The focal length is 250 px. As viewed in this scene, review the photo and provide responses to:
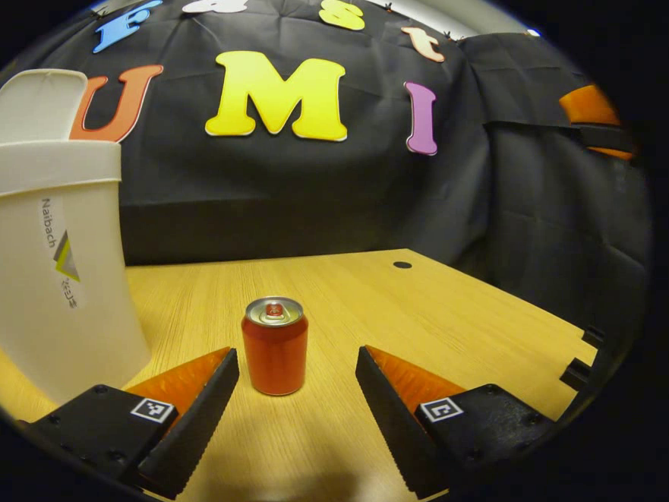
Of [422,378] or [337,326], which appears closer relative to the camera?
[422,378]

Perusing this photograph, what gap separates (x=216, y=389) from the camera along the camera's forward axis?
90mm

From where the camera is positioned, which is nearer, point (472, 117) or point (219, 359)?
point (219, 359)

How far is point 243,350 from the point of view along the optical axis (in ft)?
0.880

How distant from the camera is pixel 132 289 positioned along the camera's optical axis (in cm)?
36.0

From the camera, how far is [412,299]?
1.488 ft

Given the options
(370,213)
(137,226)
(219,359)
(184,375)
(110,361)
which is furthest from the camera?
(370,213)

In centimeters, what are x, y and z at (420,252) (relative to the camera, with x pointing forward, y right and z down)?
(79.4, 29.4, 0.5)

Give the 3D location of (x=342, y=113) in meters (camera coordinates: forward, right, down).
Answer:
(0.513, 0.030, -0.384)

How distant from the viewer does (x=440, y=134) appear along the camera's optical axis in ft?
2.142

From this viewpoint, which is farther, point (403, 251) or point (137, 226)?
point (403, 251)

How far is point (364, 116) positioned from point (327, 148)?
0.155m

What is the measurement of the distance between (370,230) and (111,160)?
2.049 ft

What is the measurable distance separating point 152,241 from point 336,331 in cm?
45.9

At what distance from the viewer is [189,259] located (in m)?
0.512

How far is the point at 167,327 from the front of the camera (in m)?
0.279

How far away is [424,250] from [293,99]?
0.650m

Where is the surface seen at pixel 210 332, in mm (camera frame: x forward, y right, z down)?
(295, -173, 133)

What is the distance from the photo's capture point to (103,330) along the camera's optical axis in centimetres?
13.8

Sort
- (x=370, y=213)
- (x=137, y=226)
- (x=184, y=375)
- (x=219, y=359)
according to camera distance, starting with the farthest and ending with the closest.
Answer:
(x=370, y=213)
(x=137, y=226)
(x=219, y=359)
(x=184, y=375)

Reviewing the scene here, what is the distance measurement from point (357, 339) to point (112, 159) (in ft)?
1.221

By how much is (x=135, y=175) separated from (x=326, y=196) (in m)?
0.453

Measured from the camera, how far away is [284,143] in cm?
48.6
